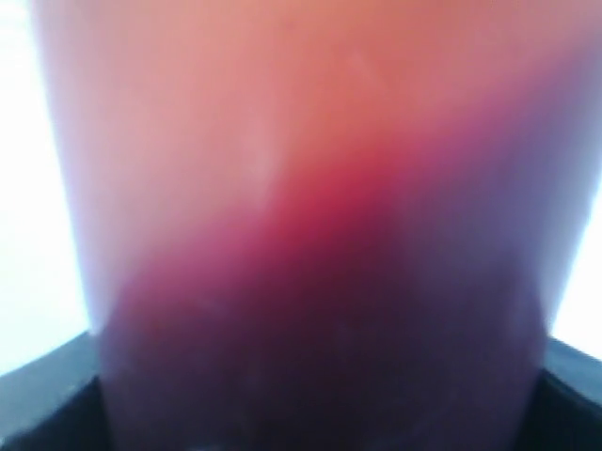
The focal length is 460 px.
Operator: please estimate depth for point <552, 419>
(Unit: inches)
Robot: Approx. 2.8 in.
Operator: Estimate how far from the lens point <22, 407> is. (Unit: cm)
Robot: Approx. 6.2 cm.
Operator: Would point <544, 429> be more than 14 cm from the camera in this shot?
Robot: No.
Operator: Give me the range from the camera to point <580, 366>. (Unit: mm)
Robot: Approx. 75 mm.
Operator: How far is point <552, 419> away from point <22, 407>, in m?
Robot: Approx. 0.077 m.
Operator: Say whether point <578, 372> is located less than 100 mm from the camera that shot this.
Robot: Yes.
